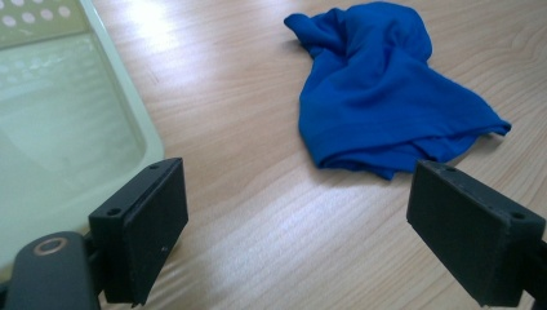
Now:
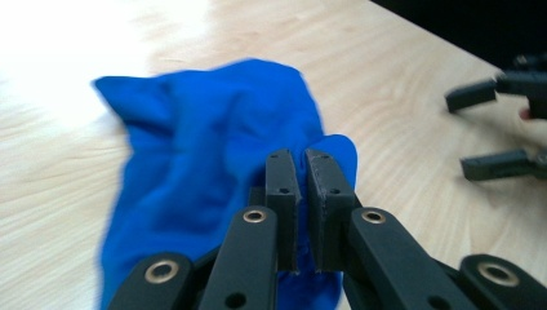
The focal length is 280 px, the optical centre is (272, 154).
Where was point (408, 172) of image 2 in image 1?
[527, 96]
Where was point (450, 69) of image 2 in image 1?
out of view
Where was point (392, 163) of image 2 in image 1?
[512, 89]
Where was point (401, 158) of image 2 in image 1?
[521, 86]
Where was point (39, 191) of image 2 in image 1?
[257, 76]
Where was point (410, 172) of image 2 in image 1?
[530, 96]
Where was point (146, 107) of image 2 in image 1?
[322, 31]
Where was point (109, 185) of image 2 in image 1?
[298, 77]
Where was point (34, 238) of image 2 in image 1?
[261, 97]
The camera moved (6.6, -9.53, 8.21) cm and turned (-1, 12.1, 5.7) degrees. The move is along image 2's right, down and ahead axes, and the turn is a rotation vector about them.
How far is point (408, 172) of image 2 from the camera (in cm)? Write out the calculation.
Same point in image 1: (527, 96)
Lens distortion: small
Without the rotation = (527, 96) rotated by (1, -12.1, -5.7) degrees = (430, 81)
Parallax in y = 81 - 172 = -91 px
Pixels from centre = 81 - 154 = -73 px
Depth = (focal length * move down - pixels from centre * move ahead) / parallax = (280 * (-9.53) - (-73) * 8.21) / (-91) = (-2668.4 - (-599.33)) / (-91) = -2069.07 / (-91) = 22.7 cm
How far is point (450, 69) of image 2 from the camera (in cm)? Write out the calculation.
Same point in image 1: out of view, so can't triangulate
Depth ≈ 34.1 cm
